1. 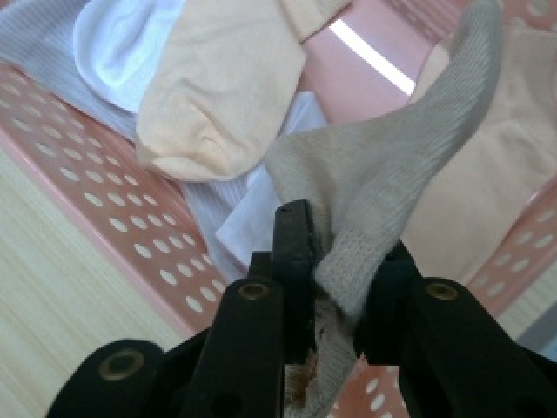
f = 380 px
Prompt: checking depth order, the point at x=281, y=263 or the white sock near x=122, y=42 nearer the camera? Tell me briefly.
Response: The point at x=281, y=263 is closest.

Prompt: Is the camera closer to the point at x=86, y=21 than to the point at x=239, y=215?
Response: no

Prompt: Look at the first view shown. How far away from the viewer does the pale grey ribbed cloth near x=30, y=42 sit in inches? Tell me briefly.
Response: It's about 8.2 in away.

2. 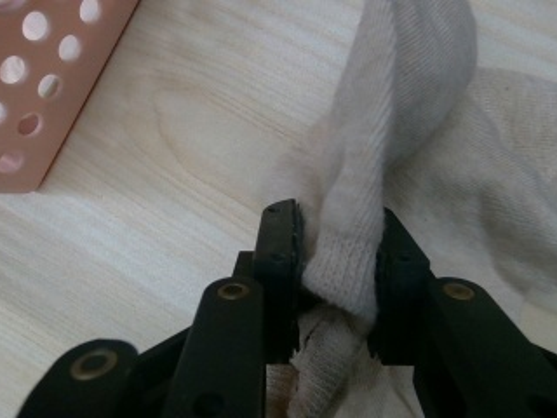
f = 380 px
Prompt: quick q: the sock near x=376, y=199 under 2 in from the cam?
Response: no

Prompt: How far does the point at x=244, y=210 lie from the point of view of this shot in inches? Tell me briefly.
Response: I'd say 5.8 in.

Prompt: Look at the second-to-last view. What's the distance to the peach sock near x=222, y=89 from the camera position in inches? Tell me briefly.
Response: I'd estimate 7.9 in.

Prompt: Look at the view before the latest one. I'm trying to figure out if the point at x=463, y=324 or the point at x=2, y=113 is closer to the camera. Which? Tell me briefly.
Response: That's the point at x=463, y=324.

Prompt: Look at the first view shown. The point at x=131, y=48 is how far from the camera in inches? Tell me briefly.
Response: Depth: 8.7 in.

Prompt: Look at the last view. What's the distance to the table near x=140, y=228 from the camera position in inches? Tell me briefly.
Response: It's about 6.0 in away.

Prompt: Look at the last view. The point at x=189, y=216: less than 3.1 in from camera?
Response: no

